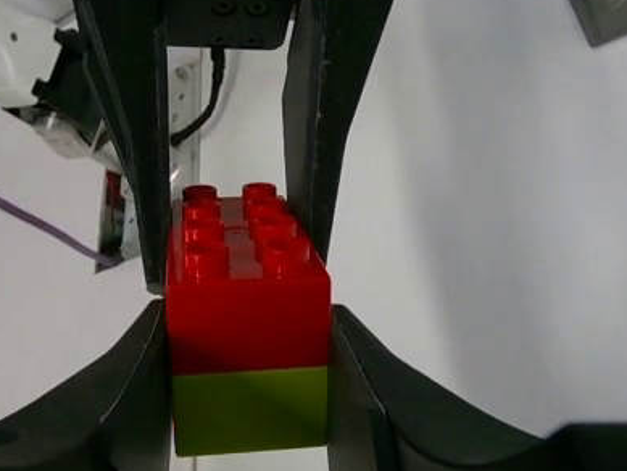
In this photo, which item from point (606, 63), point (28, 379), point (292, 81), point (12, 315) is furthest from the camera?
point (12, 315)

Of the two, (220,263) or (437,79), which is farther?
(437,79)

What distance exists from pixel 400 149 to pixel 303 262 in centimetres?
35.2

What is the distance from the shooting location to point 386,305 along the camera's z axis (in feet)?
1.402

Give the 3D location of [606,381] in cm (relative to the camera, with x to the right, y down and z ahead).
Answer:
(15.2, 7.6, 34.2)

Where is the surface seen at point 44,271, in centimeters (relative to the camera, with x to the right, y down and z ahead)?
(-28.8, 3.9, 65.8)

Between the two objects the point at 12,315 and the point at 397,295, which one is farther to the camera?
the point at 12,315

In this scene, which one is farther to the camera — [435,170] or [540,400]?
[435,170]

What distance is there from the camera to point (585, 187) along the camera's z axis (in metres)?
0.384

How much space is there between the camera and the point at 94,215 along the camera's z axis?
64.2 cm

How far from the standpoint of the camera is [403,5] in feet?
1.699

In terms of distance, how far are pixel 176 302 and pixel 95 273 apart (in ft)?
1.718

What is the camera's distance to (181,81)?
635mm

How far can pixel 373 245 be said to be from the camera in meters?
0.450

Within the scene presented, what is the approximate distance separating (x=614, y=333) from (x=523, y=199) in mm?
97

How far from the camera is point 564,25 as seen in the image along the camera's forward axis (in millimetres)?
430

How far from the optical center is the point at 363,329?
0.415ft

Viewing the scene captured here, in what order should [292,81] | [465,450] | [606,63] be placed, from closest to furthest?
[465,450] → [292,81] → [606,63]

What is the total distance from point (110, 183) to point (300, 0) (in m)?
0.532

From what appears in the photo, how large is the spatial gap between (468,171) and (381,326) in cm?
11.8

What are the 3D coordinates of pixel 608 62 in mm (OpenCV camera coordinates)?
(182, -107, 405)

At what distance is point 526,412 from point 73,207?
0.506 meters

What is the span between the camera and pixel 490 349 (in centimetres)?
38.0
